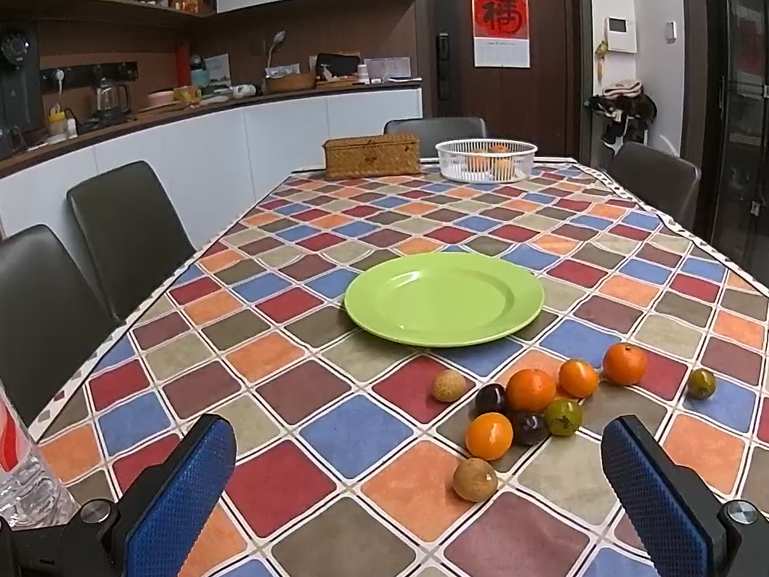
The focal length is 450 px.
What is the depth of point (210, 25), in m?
1.950
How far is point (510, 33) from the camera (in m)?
2.260
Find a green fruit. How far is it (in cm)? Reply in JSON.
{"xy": [562, 415], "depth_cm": 30.6}
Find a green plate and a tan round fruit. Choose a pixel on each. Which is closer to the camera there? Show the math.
Green plate: pixel (429, 300), depth ≈ 51.1 cm
Tan round fruit: pixel (473, 481), depth ≈ 25.9 cm
Comparison: 25.9 < 51.1
Closer to the camera: tan round fruit
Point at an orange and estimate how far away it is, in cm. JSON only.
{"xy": [489, 434], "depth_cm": 29.2}
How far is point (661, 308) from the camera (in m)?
0.474
